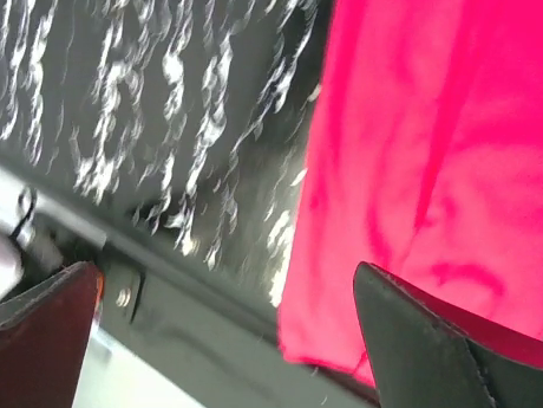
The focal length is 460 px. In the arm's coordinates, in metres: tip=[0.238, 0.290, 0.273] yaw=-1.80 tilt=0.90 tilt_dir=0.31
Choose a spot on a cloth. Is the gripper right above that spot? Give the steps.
Cloth: at (453, 177)
Where the gripper would land: (405, 199)
Gap right in the picture ~ 0.034 m
Gap up in the picture ~ 0.018 m
Picture right, in the arm's axes = (cos(yaw), sin(yaw)) = (cos(-1.80), sin(-1.80)) = (-0.227, -0.974)
Picture up, in the arm's axes = (-sin(yaw), cos(yaw)) = (0.974, -0.227)
Move = gap right * picture right + gap up * picture up = 0.034 * (-0.227, -0.974) + 0.018 * (0.974, -0.227) = (0.010, -0.037) m
Goal = tip + move = (0.238, 0.290) + (0.010, -0.037) = (0.248, 0.253) m
Distance to move = sqrt(0.010**2 + (-0.037)**2) = 0.038 m
Lined up (within 0.02 m)? 0.038 >= 0.02, so no
